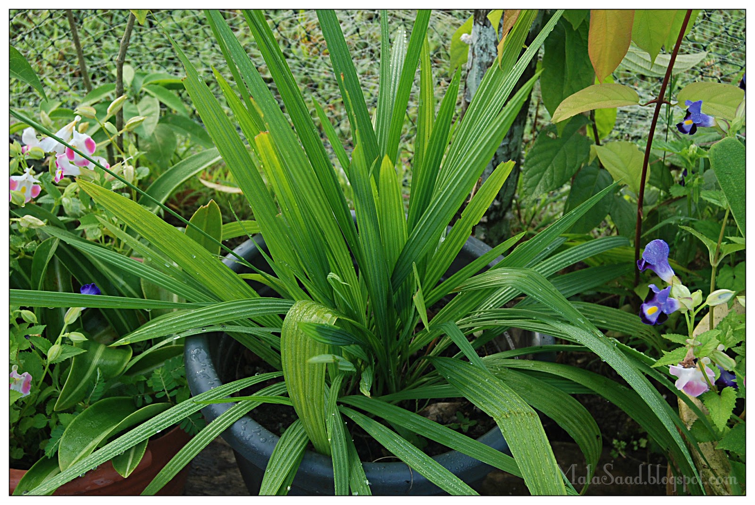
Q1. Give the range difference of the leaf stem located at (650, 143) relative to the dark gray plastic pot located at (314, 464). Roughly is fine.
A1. About 13 centimeters

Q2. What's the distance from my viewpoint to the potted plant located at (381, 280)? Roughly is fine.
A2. About 64 centimeters

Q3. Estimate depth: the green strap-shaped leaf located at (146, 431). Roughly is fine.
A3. About 64 centimeters

